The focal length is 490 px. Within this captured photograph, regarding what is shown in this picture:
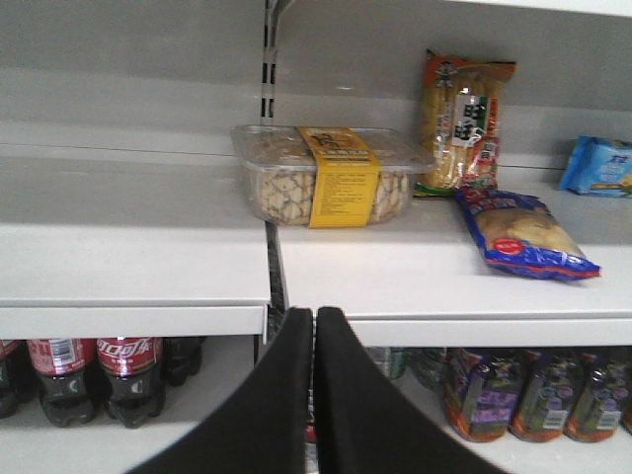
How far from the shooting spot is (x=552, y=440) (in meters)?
0.71

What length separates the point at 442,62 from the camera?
0.69 metres

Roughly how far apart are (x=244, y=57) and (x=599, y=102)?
1.848ft

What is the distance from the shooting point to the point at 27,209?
0.56 m

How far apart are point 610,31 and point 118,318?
77.3 centimetres

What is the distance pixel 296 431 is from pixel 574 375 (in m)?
0.72

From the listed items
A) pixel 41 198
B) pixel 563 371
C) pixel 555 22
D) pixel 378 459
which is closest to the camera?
pixel 378 459

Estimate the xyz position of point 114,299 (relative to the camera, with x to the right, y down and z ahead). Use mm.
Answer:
(-178, 71, 436)

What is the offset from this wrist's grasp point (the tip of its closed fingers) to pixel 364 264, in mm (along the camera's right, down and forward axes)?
(54, 18, 410)

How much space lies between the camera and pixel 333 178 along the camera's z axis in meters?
0.55

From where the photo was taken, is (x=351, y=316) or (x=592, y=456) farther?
(x=592, y=456)

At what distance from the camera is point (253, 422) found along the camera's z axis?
70mm

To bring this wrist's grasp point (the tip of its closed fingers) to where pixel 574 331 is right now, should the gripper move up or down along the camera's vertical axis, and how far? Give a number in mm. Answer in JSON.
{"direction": "down", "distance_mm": 81}

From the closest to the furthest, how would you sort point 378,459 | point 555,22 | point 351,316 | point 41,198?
1. point 378,459
2. point 351,316
3. point 41,198
4. point 555,22

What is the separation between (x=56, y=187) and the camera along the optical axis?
24.32 inches

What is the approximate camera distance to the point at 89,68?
674 mm

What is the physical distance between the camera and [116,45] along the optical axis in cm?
66.2

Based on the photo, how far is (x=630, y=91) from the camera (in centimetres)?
78.4

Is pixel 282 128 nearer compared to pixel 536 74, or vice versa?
pixel 282 128

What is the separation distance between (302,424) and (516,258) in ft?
1.64

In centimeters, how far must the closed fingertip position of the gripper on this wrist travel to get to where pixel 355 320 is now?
34.5

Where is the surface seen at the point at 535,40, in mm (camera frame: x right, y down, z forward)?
(324, -263, 723)

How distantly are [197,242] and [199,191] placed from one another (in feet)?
0.44

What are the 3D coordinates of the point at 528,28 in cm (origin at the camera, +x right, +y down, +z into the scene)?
(30.9, -27.7, 71.2)

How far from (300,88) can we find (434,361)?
463 mm

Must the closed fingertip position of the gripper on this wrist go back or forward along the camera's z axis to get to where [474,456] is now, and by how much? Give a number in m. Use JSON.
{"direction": "back", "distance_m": 0.058}
